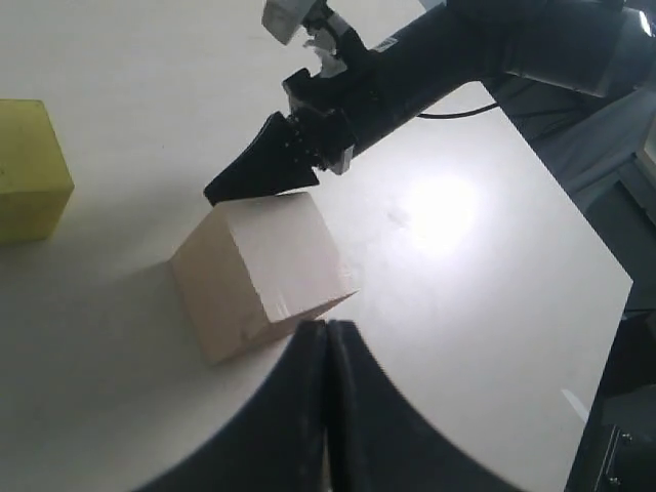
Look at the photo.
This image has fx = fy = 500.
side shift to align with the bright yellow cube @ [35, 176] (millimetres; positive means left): 155
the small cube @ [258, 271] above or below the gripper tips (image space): above
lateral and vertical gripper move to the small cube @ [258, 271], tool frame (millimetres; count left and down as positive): (41, 57)
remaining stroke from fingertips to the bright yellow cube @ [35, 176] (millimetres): 160
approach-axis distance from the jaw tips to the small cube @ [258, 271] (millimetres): 164
